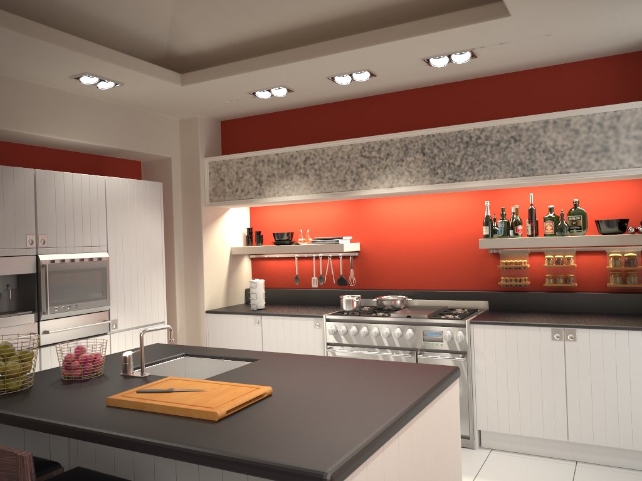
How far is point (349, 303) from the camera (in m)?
4.994
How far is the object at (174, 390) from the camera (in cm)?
233.3
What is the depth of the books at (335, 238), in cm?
565.5
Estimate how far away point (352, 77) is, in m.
4.439
